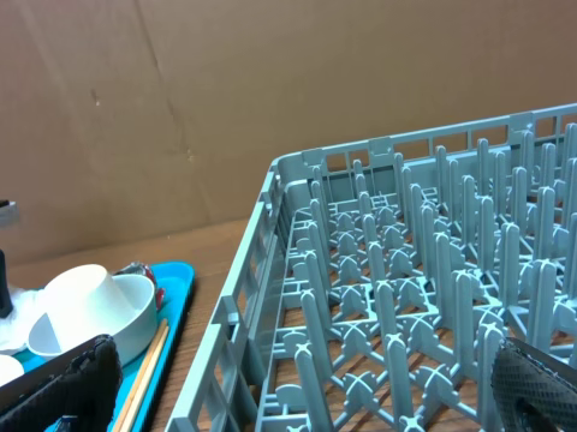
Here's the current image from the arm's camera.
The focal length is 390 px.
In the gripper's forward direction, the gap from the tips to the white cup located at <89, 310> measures 21.2 cm.
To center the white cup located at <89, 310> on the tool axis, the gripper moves 19.8 cm left and 15.6 cm down.
